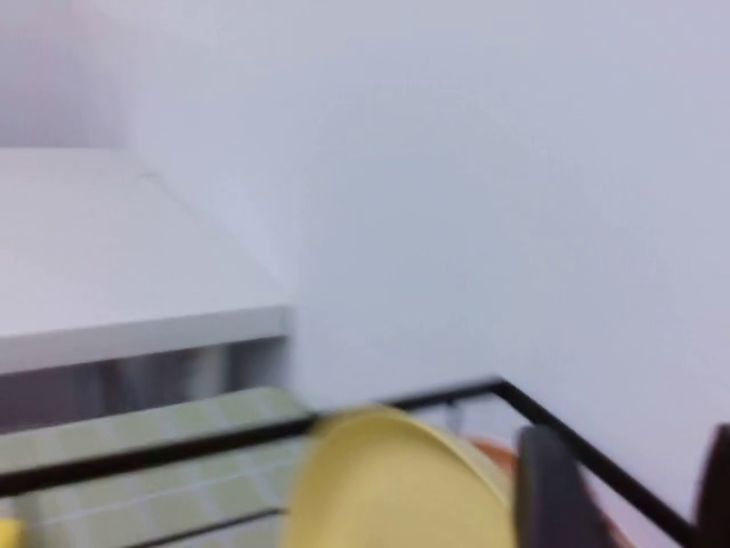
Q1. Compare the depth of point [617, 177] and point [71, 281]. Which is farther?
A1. point [71, 281]

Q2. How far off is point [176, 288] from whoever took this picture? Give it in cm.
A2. approx. 63.4 cm

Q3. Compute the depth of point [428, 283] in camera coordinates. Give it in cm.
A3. approx. 43.2 cm

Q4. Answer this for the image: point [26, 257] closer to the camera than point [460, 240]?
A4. no

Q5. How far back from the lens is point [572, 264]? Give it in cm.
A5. approx. 32.1 cm

